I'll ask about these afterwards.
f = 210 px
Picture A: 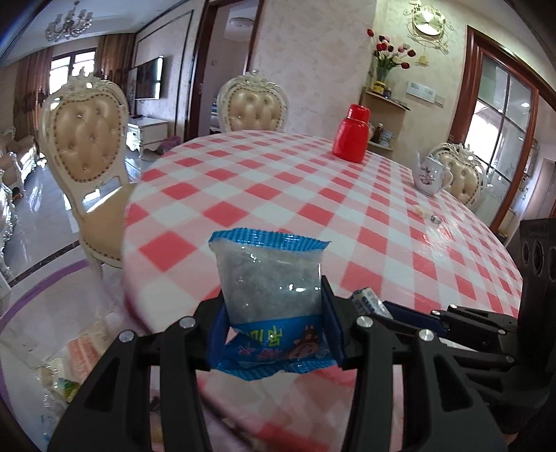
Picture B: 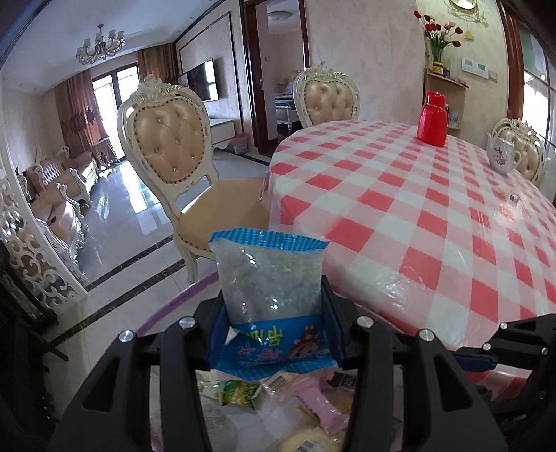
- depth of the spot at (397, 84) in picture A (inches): 47.9
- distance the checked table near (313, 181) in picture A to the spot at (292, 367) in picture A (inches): 18.3
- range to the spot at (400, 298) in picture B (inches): 7.7
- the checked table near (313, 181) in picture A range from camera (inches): 20.1
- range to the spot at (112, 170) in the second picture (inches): 133.3
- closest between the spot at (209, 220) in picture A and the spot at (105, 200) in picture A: spot at (209, 220) in picture A
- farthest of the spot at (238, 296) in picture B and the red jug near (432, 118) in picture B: red jug near (432, 118) in picture B
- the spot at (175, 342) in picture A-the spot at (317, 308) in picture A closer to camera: spot at (175, 342) in picture A
